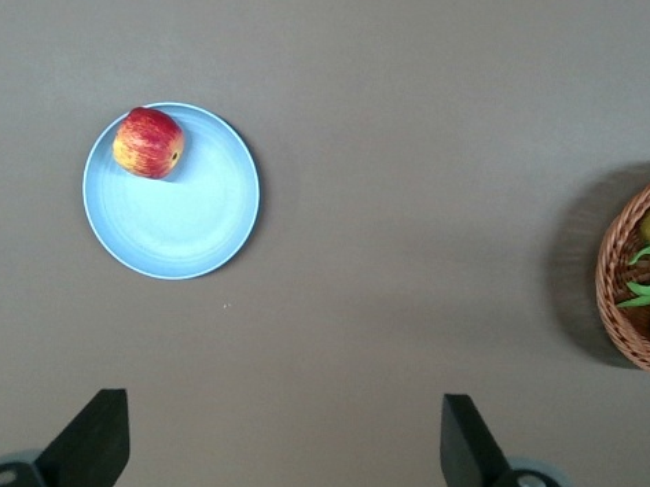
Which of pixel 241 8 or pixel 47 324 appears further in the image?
pixel 47 324

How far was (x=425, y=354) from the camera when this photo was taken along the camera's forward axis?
25.66 inches

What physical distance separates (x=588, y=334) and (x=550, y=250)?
115 mm

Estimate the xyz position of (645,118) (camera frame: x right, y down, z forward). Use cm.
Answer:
(37.0, -14.5, 61.0)

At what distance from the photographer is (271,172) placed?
61.8 cm

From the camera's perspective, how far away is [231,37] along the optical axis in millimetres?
595

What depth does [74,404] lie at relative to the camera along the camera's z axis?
25.98 inches

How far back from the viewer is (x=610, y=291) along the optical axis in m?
0.57

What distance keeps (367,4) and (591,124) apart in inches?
11.50

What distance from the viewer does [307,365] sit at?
0.65 meters

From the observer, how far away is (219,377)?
2.150 ft

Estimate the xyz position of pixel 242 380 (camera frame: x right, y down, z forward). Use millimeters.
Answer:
(-101, 168, 656)

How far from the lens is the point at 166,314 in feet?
2.11

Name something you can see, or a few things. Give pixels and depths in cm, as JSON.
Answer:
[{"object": "blue plate", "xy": [193, 211], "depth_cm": 61.8}]

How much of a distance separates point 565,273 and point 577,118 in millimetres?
182

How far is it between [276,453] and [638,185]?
541mm

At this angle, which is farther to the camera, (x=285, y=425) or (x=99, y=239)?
(x=285, y=425)
